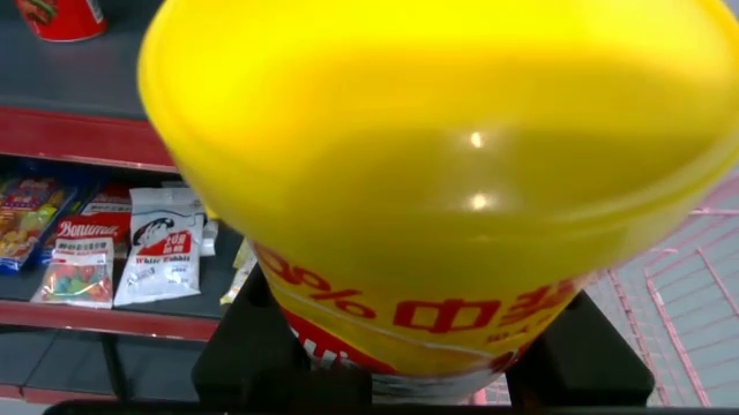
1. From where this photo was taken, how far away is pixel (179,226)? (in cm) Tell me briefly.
Along the camera's viewing axis, pixel (179,226) is 68.8 cm out.
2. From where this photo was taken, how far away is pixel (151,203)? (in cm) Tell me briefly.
Along the camera's viewing axis, pixel (151,203) is 70.8 cm out.
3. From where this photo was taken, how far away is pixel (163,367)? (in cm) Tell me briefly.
Along the camera's viewing axis, pixel (163,367) is 95.3 cm out.
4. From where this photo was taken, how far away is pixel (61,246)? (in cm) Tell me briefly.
Along the camera's viewing axis, pixel (61,246) is 65.9 cm out.
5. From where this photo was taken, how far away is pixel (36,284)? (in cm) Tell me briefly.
Along the camera's viewing axis, pixel (36,284) is 64.4 cm out.
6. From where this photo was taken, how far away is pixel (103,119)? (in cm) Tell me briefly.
Along the camera's viewing axis, pixel (103,119) is 31.0 cm out.
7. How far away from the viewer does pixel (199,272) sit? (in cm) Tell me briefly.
In this image, the depth of pixel (199,272) is roughly 68.2 cm.
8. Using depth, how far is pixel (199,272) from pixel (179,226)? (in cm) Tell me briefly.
Pixel (179,226) lies at a distance from pixel (199,272) of about 9.2 cm.
